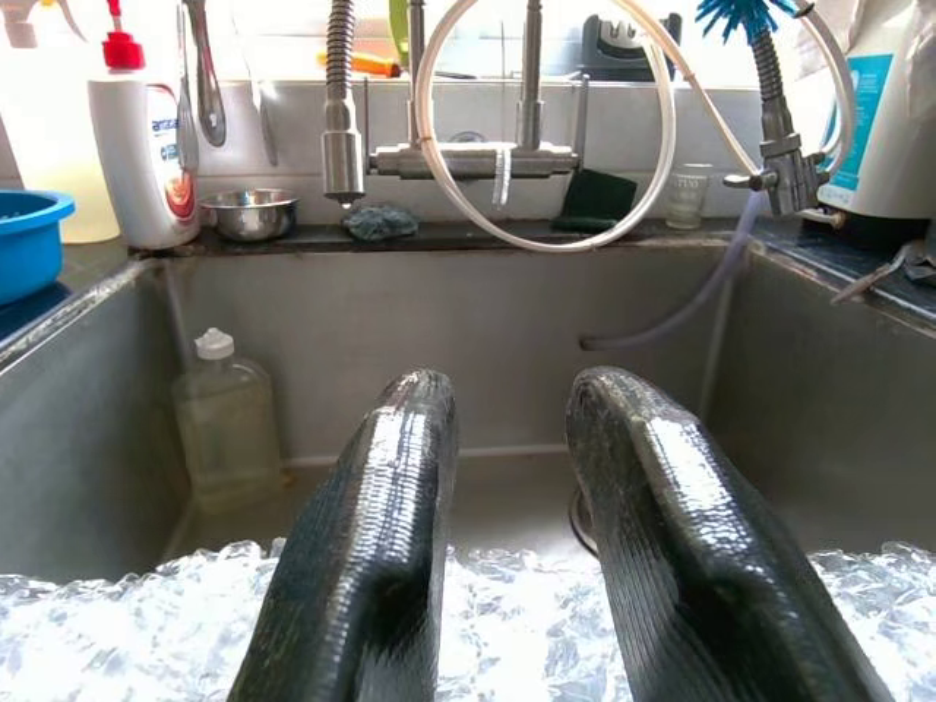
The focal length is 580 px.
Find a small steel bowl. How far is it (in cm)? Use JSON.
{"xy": [244, 215], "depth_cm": 49.7}
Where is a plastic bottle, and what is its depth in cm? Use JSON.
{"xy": [223, 398], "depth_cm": 48.9}
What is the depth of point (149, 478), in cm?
44.6
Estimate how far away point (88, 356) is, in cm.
37.7
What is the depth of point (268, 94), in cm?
51.6
